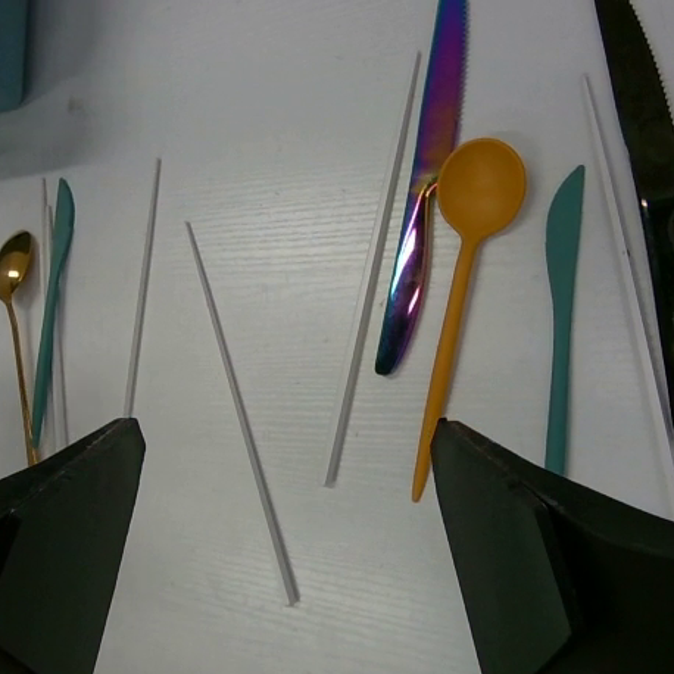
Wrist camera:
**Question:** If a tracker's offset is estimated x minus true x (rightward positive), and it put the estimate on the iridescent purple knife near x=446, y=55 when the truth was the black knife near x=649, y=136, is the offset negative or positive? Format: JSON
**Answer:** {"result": "negative"}

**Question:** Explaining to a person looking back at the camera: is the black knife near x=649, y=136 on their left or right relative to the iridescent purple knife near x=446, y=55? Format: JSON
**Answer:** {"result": "left"}

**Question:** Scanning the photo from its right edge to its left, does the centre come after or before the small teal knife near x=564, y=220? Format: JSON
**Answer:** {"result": "after"}

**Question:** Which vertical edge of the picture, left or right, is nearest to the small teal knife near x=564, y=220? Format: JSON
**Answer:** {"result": "right"}

